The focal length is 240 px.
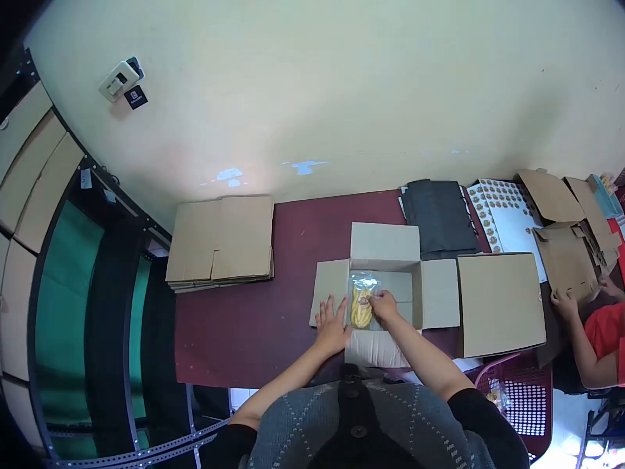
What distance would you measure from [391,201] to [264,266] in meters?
0.511

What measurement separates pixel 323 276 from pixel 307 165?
14.43 inches

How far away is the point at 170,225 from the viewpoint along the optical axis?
2.705 feet

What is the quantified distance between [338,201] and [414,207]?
278mm

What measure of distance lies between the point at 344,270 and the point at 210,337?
48.8 centimetres

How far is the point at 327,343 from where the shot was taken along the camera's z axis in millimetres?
487

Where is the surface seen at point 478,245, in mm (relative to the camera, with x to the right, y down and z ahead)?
(580, 38, 696)

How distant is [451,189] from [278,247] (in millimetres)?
679

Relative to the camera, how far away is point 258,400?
36.1 cm

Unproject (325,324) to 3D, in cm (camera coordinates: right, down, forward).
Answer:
(3.0, 21.6, 55.2)

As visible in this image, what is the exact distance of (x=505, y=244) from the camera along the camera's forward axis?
686 mm

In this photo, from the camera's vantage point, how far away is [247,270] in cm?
68.7

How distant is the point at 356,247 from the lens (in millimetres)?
657

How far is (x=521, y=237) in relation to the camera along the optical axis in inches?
26.96

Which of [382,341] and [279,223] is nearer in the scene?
[382,341]

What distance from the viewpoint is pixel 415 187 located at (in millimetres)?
839

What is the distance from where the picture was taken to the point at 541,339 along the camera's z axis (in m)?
0.408

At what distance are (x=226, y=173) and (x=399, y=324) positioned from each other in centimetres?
69.2

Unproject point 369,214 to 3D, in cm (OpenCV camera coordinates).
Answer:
(19.8, -6.9, 82.2)

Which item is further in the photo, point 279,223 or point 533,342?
point 279,223
